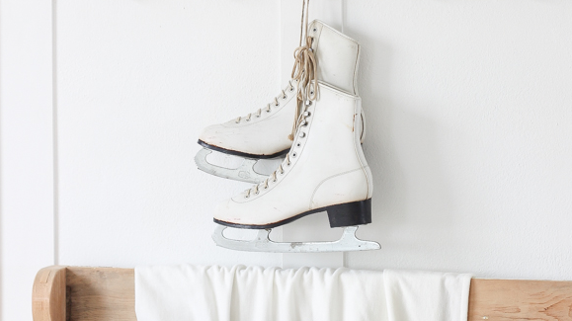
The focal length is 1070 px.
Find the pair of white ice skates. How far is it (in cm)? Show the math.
Location: (298, 150)
Endpoints: (261, 248), (342, 34)
Span in the image = √((342 − 261)² + (248 − 34)²) = 229 px
Actual span ≈ 39.4 cm
Depth = focal length × actual span ÷ span in the image = 1070 × 39.4 ÷ 229 = 184.1 cm
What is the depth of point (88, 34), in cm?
198.5
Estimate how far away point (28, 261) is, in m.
1.995
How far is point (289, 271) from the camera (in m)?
1.906
